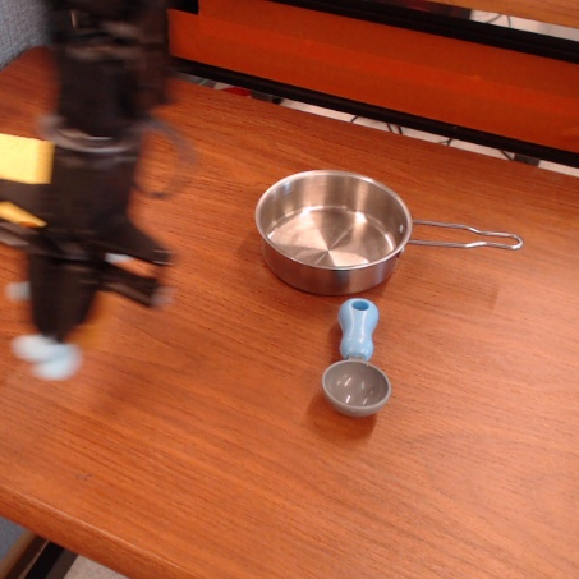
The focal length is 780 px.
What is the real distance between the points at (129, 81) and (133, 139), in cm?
4.6
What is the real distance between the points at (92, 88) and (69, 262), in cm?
8.4
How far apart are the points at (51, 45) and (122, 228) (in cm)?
8.6
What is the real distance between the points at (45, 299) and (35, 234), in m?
0.037
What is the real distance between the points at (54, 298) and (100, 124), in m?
0.110
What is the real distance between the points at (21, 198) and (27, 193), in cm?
0.6
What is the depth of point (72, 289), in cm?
35.5
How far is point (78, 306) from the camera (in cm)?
35.9
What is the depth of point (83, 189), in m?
0.330
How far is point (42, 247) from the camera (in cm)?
35.9
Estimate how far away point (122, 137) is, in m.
0.325
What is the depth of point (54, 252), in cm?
36.1
